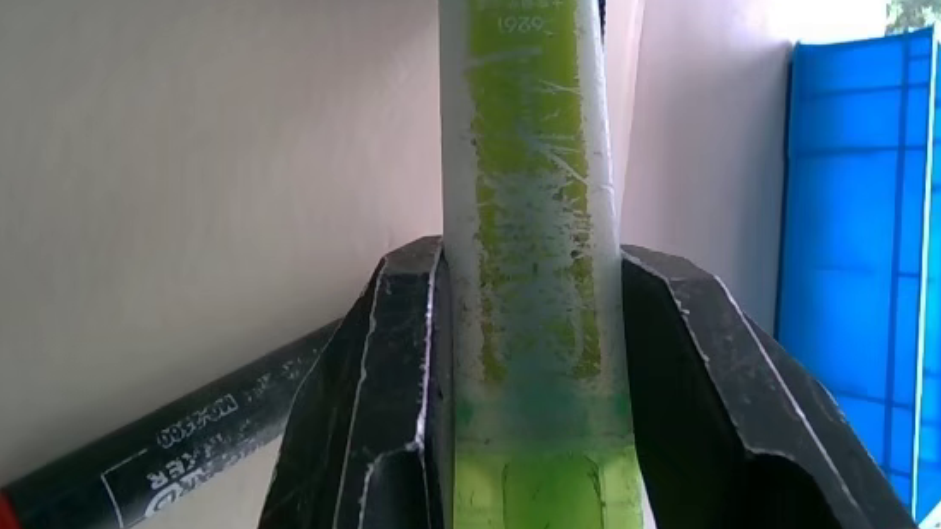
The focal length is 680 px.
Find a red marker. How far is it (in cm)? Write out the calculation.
Position in the image: (161, 454)
Edges: (146, 417), (184, 493)
Apparent size = √((184 − 146)² + (493 − 417)²) = 85 px
Actual size ≈ 1.7 cm
Depth = focal length × actual size ÷ apparent size = 680 × 1.7 ÷ 85 = 13.6 cm
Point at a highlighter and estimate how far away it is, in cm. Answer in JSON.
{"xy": [531, 190], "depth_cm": 8.8}
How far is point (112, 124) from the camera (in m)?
0.133
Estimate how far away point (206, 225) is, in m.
0.146
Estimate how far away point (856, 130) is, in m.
0.384
